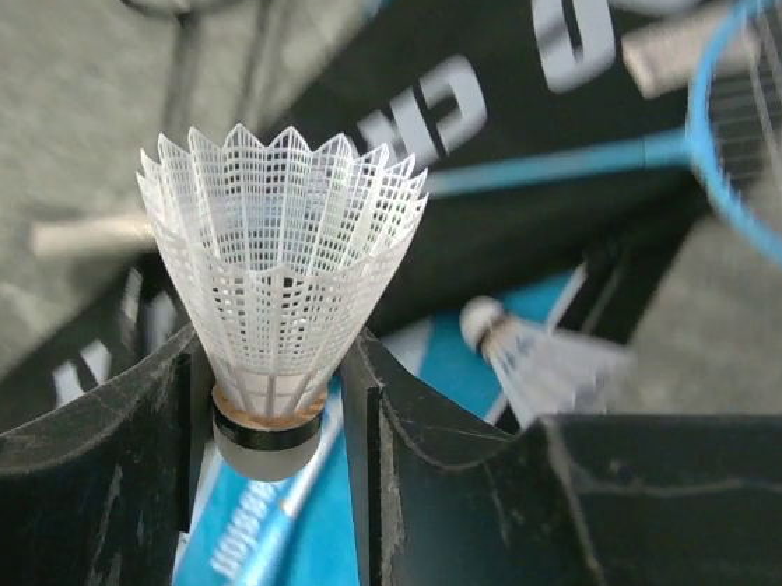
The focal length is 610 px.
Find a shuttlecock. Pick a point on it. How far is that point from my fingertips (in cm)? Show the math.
Where the fingertips would meet: at (278, 337), depth ≈ 14.9 cm
Shuttlecock: at (556, 365), depth ≈ 28.7 cm
Forward = object depth − fingertip depth = 28.7 − 14.9 = 13.8 cm
Right of the fingertips ≈ 12.7 cm
Down from the fingertips ≈ 3.1 cm
Distance = √(forward² + right² + down²) = √(13.8² + 12.7² + 3.1²) = 19.0 cm
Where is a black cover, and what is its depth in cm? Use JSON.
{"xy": [502, 237], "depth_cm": 33.1}
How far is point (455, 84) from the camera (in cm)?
37.3
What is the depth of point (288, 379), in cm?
11.6
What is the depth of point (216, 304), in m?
0.106
